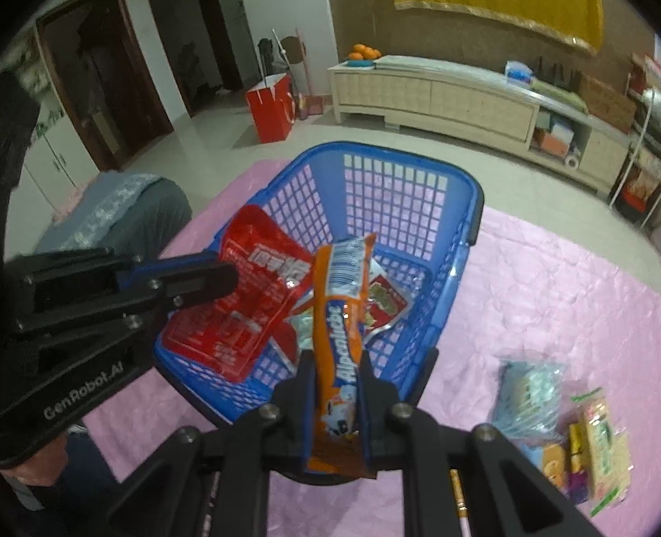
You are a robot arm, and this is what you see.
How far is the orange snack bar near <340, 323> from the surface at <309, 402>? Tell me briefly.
My estimate is 3.4 centimetres.
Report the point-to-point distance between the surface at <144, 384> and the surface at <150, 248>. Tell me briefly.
~41.8 centimetres
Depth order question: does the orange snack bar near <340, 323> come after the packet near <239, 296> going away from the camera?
no
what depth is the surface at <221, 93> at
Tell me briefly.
Roughly 277.3 centimetres.
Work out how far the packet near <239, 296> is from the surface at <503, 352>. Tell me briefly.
Roughly 25.2 centimetres in a straight line.
